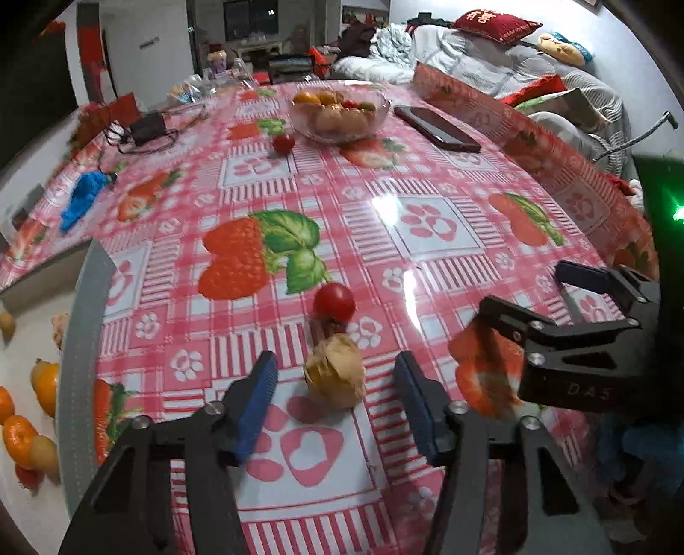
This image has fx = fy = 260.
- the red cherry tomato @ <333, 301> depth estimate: 4.9 inches
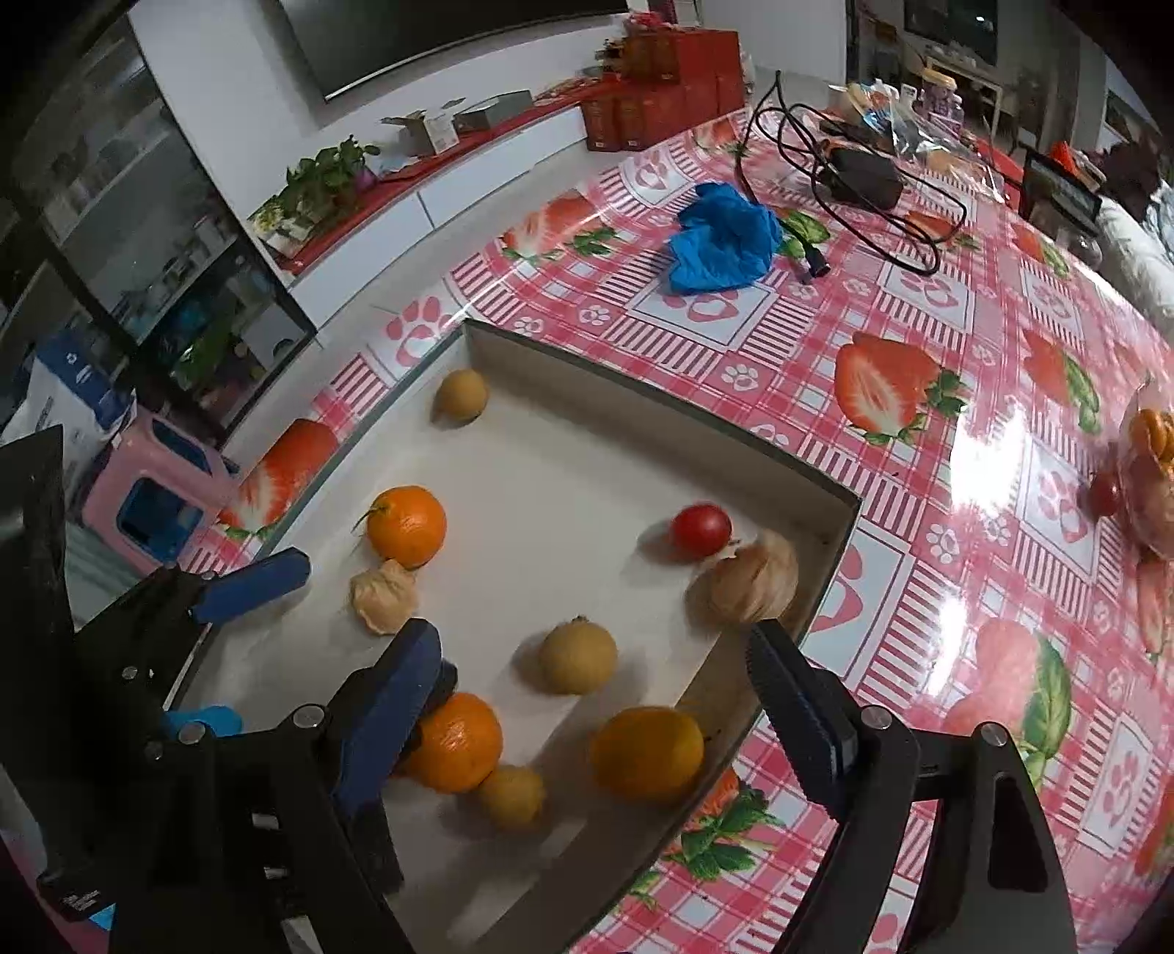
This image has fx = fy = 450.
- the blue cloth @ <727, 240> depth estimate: 10.0 inches
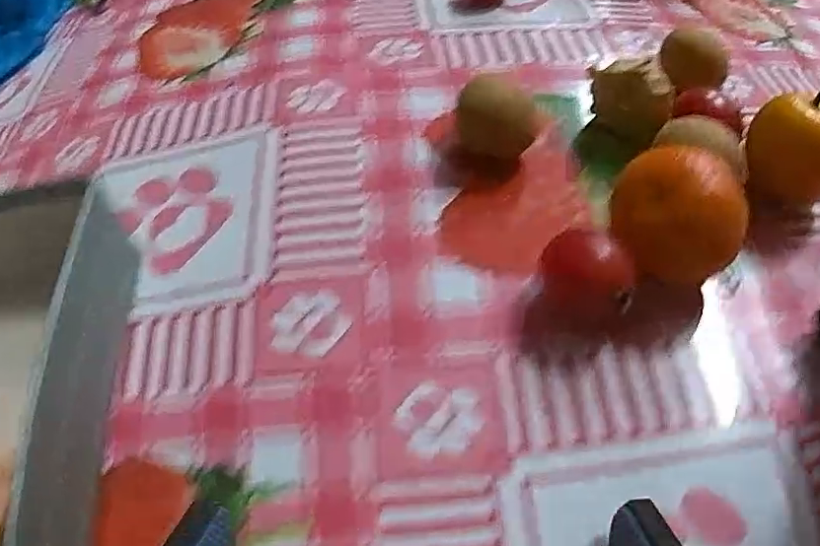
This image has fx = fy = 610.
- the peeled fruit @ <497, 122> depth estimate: 6.3 inches
